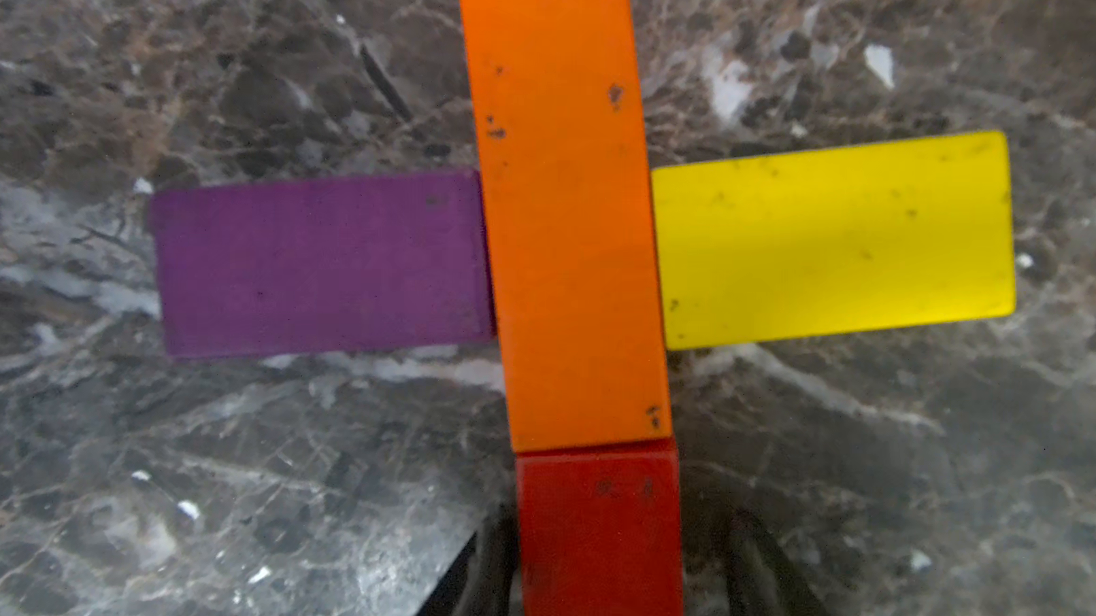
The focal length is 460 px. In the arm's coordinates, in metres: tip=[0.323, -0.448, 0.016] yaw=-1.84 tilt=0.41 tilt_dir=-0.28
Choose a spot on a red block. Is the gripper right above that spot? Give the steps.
Red block: at (602, 570)
Going straight down, the gripper lands at: (610, 532)
Gap right in the image ≈ -0.001 m
Gap up in the image ≈ 0.002 m
Image right, in the arm's axes = (cos(yaw), sin(yaw)) = (cos(-1.84), sin(-1.84)) = (-0.266, -0.964)
Image up, in the arm's axes = (-sin(yaw), cos(yaw)) = (0.964, -0.266)
Move = gap right × image right + gap up × image up = -0.001 × (-0.266, -0.964) + 0.002 × (0.964, -0.266) = (0.002, 0.000) m
Goal = tip + move = (0.323, -0.448) + (0.002, 0.000) = (0.325, -0.448) m
Length of the move = √(0.002² + 0.000²) = 0.002 m
Lined up (within 0.02 m)? 0.002 < 0.02, so yes
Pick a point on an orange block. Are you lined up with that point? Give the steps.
Orange block: at (562, 160)
Going straight down, the gripper lands at: (610, 532)
Gap right in the image ≈ -0.008 m
Gap up in the image ≈ 0.069 m
Image right, in the arm's axes = (cos(yaw), sin(yaw)) = (cos(-1.84), sin(-1.84)) = (-0.266, -0.964)
Image up, in the arm's axes = (-sin(yaw), cos(yaw)) = (0.964, -0.266)
Move = gap right × image right + gap up × image up = -0.008 × (-0.266, -0.964) + 0.069 × (0.964, -0.266) = (0.069, -0.011) m
Goal = tip + move = (0.323, -0.448) + (0.069, -0.011) = (0.392, -0.459) m
Length of the move = √(0.069² + (-0.011)²) = 0.070 m
Lined up (within 0.02 m)? 0.070 ≥ 0.02, so no
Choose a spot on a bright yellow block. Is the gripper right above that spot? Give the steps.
Bright yellow block: at (835, 238)
Going straight down, the gripper lands at: (610, 532)
Gap right in the image ≈ 0.038 m
Gap up in the image ≈ 0.057 m
Image right, in the arm's axes = (cos(yaw), sin(yaw)) = (cos(-1.84), sin(-1.84)) = (-0.266, -0.964)
Image up, in the arm's axes = (-sin(yaw), cos(yaw)) = (0.964, -0.266)
Move = gap right × image right + gap up × image up = 0.038 × (-0.266, -0.964) + 0.057 × (0.964, -0.266) = (0.045, -0.052) m
Goal = tip + move = (0.323, -0.448) + (0.045, -0.052) = (0.368, -0.500) m
Length of the move = √(0.045² + (-0.052)²) = 0.069 m
Lined up (within 0.02 m)? 0.069 ≥ 0.02, so no
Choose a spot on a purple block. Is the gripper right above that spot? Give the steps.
Purple block: at (323, 262)
Going straight down, the gripper lands at: (610, 532)
Gap right in the image ≈ -0.050 m
Gap up in the image ≈ 0.054 m
Image right, in the arm's axes = (cos(yaw), sin(yaw)) = (cos(-1.84), sin(-1.84)) = (-0.266, -0.964)
Image up, in the arm's axes = (-sin(yaw), cos(yaw)) = (0.964, -0.266)
Move = gap right × image right + gap up × image up = -0.050 × (-0.266, -0.964) + 0.054 × (0.964, -0.266) = (0.065, 0.034) m
Goal = tip + move = (0.323, -0.448) + (0.065, 0.034) = (0.388, -0.414) m
Length of the move = √(0.065² + 0.034²) = 0.073 m
Lined up (within 0.02 m)? 0.073 ≥ 0.02, so no
